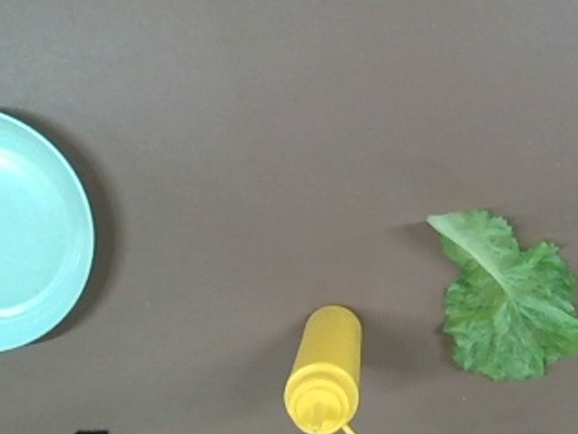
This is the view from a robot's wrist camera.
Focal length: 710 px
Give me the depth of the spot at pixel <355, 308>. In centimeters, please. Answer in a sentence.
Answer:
The z-distance from the camera to the spot at pixel <355, 308> is 58.8 centimeters.
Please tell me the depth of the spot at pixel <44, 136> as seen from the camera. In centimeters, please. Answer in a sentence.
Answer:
The spot at pixel <44, 136> has a depth from the camera of 59.3 centimeters.
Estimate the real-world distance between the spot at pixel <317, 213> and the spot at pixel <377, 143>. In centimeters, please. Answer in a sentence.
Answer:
A straight line from the spot at pixel <317, 213> to the spot at pixel <377, 143> would be 7.5 centimeters long.
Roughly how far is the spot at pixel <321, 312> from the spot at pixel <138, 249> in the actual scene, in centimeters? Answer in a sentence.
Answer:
The vector from the spot at pixel <321, 312> to the spot at pixel <138, 249> has a length of 15.9 centimeters.
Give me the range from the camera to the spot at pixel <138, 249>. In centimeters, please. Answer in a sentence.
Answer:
From the viewpoint of this photo, the spot at pixel <138, 249> is 60.1 centimeters away.
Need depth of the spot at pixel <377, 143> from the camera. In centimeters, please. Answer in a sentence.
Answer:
The spot at pixel <377, 143> is at a depth of 56.2 centimeters.
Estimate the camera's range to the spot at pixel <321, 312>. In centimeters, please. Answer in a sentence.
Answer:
The spot at pixel <321, 312> sits 58.4 centimeters from the camera.
